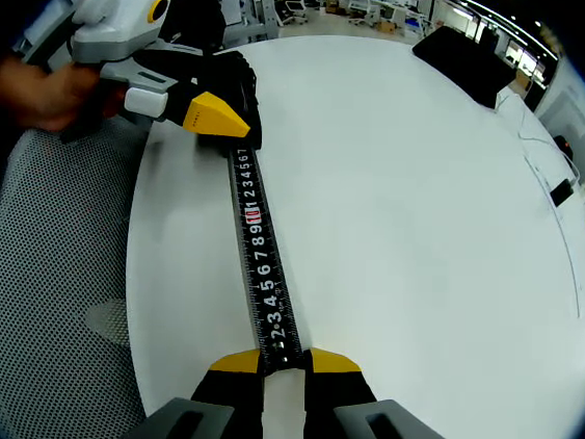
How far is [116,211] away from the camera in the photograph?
0.188 meters

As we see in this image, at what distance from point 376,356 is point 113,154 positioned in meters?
0.335

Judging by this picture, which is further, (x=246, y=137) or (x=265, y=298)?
(x=246, y=137)

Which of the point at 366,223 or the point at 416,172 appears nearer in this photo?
the point at 366,223

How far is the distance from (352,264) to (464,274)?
10.0cm

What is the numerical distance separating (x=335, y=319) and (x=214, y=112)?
0.164 m

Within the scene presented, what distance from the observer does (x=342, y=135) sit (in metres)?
0.200

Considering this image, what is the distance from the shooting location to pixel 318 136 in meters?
0.200

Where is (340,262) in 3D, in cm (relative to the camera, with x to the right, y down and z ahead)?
(3.3, 2.9, 14.4)

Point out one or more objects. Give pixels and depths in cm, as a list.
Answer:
- blade [257, 246]: 13.1 cm
- case [224, 79]: 15.7 cm

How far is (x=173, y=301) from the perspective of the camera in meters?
0.136

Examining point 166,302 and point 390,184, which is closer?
point 166,302

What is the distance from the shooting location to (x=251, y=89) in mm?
170

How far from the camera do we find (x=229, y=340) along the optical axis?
12.3 centimetres

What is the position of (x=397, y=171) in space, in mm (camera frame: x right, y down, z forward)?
(94, -45, 179)

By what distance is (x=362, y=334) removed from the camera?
0.122 metres

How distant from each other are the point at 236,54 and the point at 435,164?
0.217 metres

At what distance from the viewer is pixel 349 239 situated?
152mm
